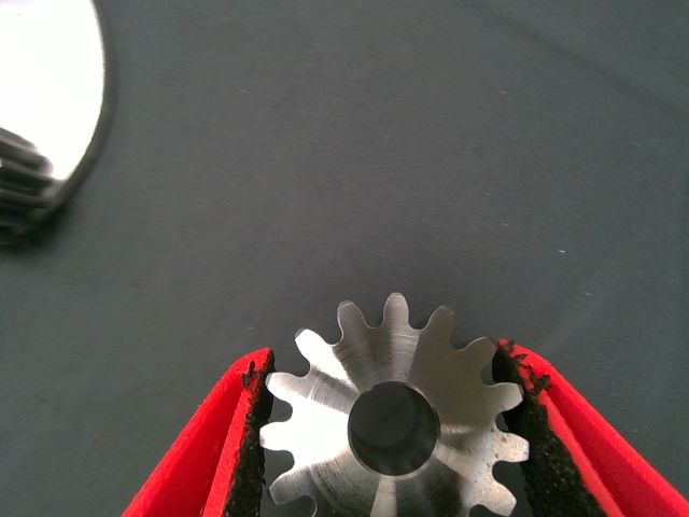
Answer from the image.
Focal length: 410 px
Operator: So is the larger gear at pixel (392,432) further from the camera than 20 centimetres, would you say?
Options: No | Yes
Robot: No
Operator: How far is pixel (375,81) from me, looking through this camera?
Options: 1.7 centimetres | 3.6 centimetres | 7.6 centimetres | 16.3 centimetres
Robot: 16.3 centimetres
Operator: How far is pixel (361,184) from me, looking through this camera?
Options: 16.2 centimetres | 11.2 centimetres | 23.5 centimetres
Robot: 16.2 centimetres
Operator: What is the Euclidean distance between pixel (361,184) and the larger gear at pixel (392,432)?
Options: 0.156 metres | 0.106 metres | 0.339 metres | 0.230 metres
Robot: 0.106 metres
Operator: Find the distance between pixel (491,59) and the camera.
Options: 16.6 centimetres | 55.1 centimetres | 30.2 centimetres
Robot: 16.6 centimetres
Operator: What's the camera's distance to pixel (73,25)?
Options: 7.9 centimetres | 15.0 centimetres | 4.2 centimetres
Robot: 15.0 centimetres
